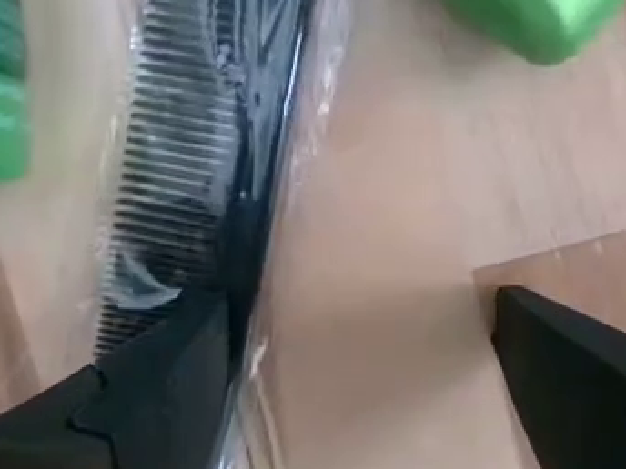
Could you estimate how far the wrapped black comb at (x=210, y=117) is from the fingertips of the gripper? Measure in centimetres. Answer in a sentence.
Right now, the wrapped black comb at (x=210, y=117) is 4.7 cm from the gripper tips.
